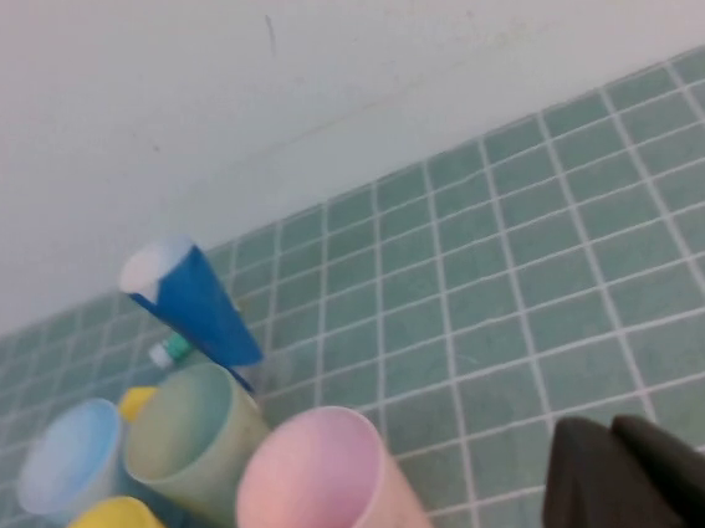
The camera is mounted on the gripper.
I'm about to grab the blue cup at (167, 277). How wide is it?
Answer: About 1.7 inches
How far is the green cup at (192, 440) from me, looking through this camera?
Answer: About 18.3 inches
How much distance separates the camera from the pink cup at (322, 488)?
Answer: About 15.4 inches
